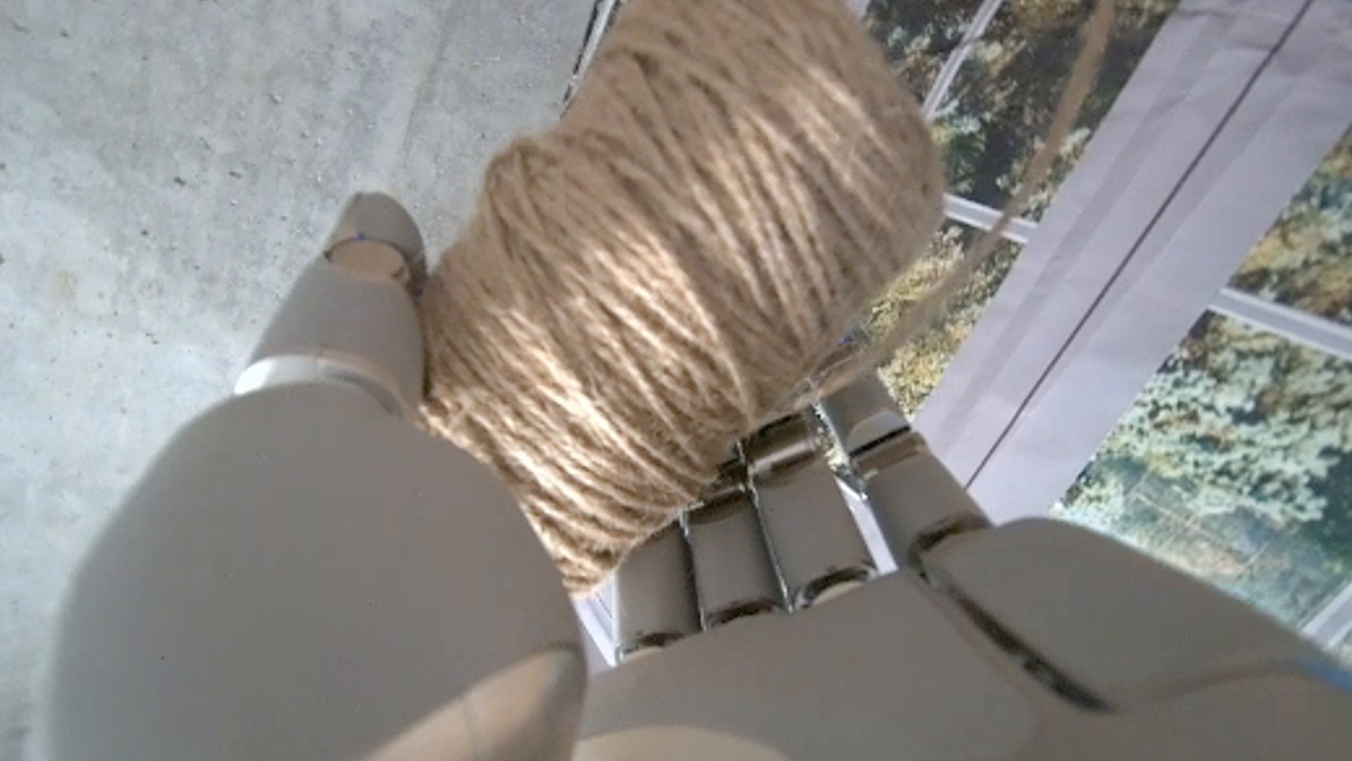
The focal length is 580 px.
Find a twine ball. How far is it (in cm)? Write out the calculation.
Location: (678, 246)
Endpoints: (526, 135), (807, 379)
Size in pixels = sqrt((807 - 526)^2 + (379 - 135)^2) = 372 px
Real size: about 5.9 cm
Distance from the camera = focal length * real size / size in pixels = 580 * 5.9 / 372 = 9.2 cm
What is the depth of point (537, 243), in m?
0.089
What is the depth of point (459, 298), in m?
0.094
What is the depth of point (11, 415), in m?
0.705
